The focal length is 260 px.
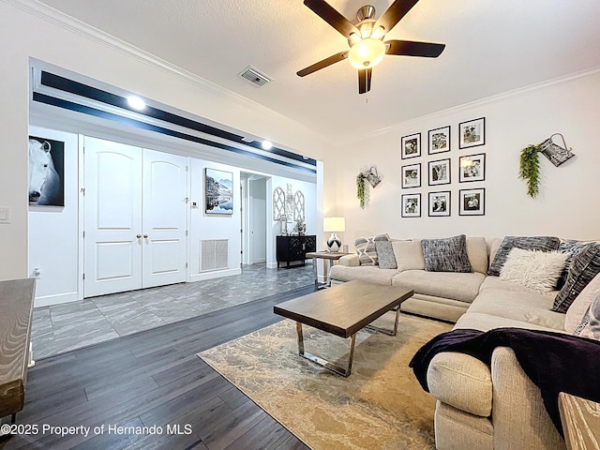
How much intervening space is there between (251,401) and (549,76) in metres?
4.32

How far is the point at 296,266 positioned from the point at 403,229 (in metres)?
3.17

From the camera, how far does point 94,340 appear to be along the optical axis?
2389 millimetres

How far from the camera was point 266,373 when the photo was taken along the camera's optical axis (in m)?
1.87

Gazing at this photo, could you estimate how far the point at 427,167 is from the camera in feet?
13.1

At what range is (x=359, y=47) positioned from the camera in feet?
6.38

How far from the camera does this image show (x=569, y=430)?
1.72 feet

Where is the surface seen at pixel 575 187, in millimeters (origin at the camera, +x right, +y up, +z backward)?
(3074, 424, -2941)

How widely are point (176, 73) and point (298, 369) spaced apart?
10.0ft

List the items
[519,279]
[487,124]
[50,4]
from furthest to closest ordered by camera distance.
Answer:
[487,124] > [519,279] > [50,4]

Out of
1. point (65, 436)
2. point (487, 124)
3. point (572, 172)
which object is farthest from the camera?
point (487, 124)

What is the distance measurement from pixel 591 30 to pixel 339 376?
11.4ft

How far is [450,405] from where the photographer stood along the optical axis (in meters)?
1.14

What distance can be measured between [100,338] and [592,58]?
5.46m

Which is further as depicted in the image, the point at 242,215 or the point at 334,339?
the point at 242,215

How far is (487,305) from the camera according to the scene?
1.95 metres

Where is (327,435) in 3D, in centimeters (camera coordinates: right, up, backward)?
(14, -106, -133)

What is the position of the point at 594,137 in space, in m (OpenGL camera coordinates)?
(3.17, 0.94, -2.83)

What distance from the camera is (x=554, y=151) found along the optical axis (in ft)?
9.96

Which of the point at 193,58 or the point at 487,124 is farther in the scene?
the point at 487,124

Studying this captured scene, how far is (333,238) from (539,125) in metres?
2.99

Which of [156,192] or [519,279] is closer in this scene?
[519,279]

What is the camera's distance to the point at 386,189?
4.43m
